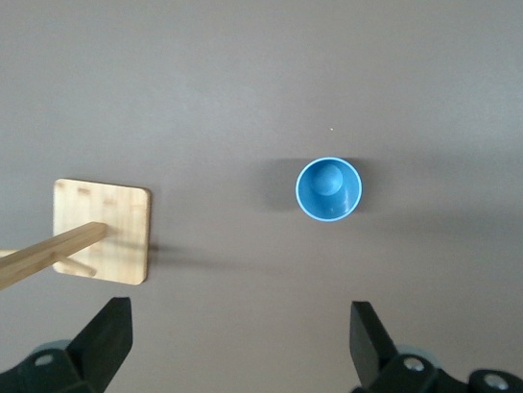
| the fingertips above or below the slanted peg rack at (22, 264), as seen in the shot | below |
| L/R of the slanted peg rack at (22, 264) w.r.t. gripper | left |
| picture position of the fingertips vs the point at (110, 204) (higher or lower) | lower |
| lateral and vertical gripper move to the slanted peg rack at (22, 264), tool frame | left by 0.267 m, down by 0.056 m |
